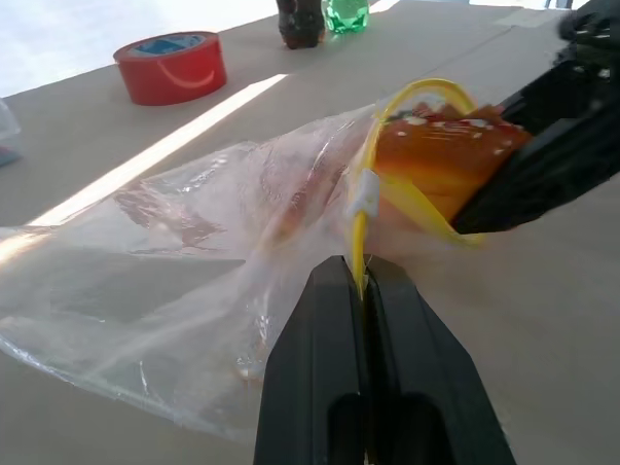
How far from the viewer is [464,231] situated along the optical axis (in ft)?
0.50

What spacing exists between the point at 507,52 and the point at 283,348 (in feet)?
1.55

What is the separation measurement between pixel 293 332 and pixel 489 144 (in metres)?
0.11

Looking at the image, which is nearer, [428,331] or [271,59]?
[428,331]

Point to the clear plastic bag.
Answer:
(189, 254)

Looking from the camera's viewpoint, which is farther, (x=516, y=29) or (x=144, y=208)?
(x=516, y=29)

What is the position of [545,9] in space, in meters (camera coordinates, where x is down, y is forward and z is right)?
(-0.310, 0.557, 0.327)

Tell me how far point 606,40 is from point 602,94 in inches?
0.66

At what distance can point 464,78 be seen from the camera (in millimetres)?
385

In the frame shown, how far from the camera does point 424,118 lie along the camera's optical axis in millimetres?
143

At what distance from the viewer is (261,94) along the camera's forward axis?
0.42m

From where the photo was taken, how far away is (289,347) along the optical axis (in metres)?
0.07

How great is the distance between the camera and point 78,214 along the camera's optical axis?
26.6 centimetres

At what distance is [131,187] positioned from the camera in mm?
286

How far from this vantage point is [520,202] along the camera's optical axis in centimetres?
14.2

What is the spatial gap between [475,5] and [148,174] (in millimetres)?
586

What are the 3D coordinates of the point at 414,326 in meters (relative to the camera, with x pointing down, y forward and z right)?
(0.016, 0.068, 0.018)
